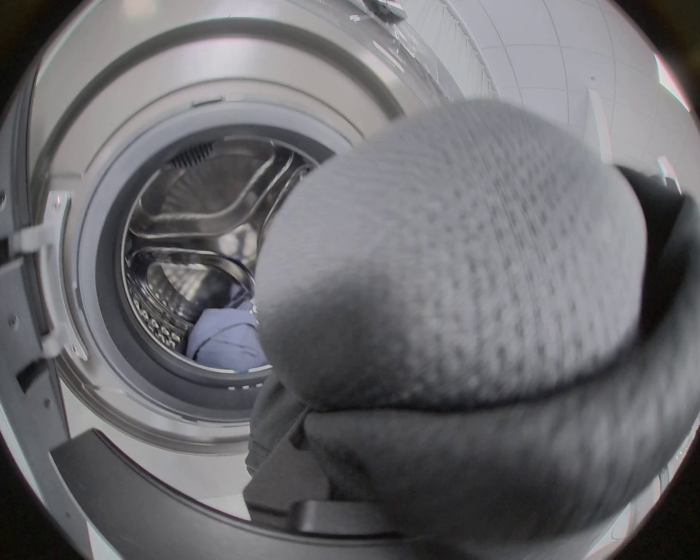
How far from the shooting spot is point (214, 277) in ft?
1.270

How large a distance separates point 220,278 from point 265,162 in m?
0.289

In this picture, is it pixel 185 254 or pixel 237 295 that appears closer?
pixel 185 254

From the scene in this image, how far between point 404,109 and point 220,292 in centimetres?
51.5

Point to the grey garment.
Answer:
(453, 277)

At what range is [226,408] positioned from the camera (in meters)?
0.170

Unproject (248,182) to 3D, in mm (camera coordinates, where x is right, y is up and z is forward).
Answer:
(-216, 205, 342)

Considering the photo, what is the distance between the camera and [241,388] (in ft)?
0.693

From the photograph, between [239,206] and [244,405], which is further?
[239,206]

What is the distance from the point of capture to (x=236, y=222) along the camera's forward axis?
342 millimetres

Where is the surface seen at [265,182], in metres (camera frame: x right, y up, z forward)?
(-0.182, 0.208, 0.360)

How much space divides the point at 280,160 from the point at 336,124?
31.2 centimetres

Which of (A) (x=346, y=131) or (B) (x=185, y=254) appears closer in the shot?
(A) (x=346, y=131)

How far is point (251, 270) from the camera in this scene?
1.332ft

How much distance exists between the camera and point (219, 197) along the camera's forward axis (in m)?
0.313

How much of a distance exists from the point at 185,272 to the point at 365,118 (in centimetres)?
44.3

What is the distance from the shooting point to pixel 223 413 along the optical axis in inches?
6.40

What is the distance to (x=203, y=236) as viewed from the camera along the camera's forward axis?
0.321 metres
